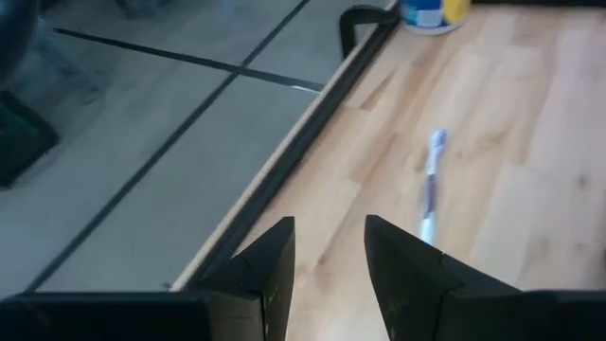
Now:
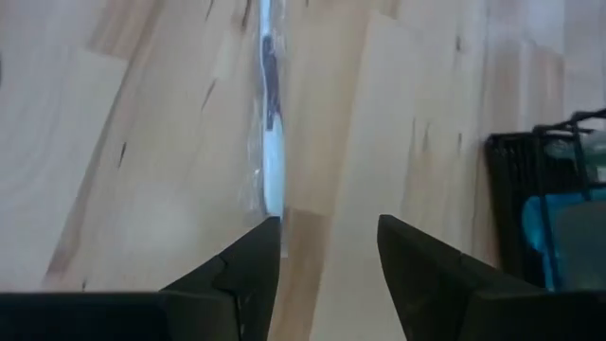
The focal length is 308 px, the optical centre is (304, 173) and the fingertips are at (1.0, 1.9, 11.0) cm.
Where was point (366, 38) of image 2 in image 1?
[499, 177]
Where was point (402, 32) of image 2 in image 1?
[529, 174]
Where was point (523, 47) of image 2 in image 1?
out of view
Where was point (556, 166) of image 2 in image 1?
out of view
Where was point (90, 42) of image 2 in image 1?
[349, 176]
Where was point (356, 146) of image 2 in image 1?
[485, 236]
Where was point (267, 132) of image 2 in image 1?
[424, 219]
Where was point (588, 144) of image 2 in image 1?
out of view
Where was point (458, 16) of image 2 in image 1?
[584, 163]
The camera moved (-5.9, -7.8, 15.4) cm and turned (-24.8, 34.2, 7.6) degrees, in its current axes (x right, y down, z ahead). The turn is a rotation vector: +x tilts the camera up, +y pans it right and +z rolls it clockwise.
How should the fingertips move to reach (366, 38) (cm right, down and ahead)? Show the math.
Match in image 1: (499, 177)
Lens distortion: small
With the camera's turn undone = (499, 177) rotated by (24.8, -34.2, -7.6) degrees = (290, 30)
Parallax in x = 290 - 366 = -76 px
Pixels from centre = 290 - 304 = -14 px
Depth = (focal length · move right - pixels from centre · move ahead) / parallax = (308 · (-5.9) - (-14) · 15.4) / (-76) = (-1817.2 - (-215.6)) / (-76) = -1601.6 / (-76) = 21.1 cm
Right of the camera = (x - centre x) · depth / focal length = (366 - 304) · 21.1 / 308 = 4.2 cm
Down from the camera = (y - centre y) · depth / focal length = (38 - 173) · 21.1 / 308 = -9.2 cm
From the fingertips = (right, down, depth) - fingertips = (4.2, -9.2, 21.1) - (1.0, 1.9, 11.0) = (3.2, -11.1, 10.1) cm
Between the fingers? no
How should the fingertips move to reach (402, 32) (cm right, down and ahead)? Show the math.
Match in image 1: (529, 174)
Lens distortion: small
With the camera's turn undone = (529, 174) rotated by (24.8, -34.2, -7.6) degrees = (312, 27)
Parallax in x = 312 - 402 = -90 px
Pixels from centre = 312 - 304 = 8 px
Depth = (focal length · move right - pixels from centre · move ahead) / parallax = (308 · (-5.9) - 8 · 15.4) / (-90) = (-1817.2 - 123.2) / (-90) = -1940.4 / (-90) = 21.6 cm
Right of the camera = (x - centre x) · depth / focal length = (402 - 304) · 21.6 / 308 = 6.9 cm
Down from the camera = (y - centre y) · depth / focal length = (32 - 173) · 21.6 / 308 = -9.9 cm
From the fingertips = (right, down, depth) - fingertips = (6.9, -9.9, 21.6) - (1.0, 1.9, 11.0) = (5.9, -11.8, 10.6) cm
Between the fingers? no
